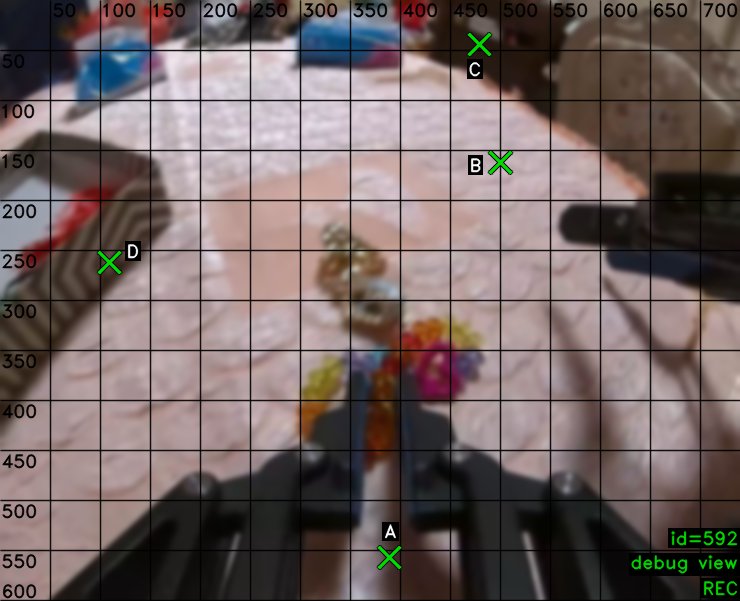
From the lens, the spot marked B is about 253 mm away.
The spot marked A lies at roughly 92 mm from the camera.
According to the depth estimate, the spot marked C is 729 mm from the camera.
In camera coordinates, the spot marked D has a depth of 144 mm.
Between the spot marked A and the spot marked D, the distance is 175 mm.
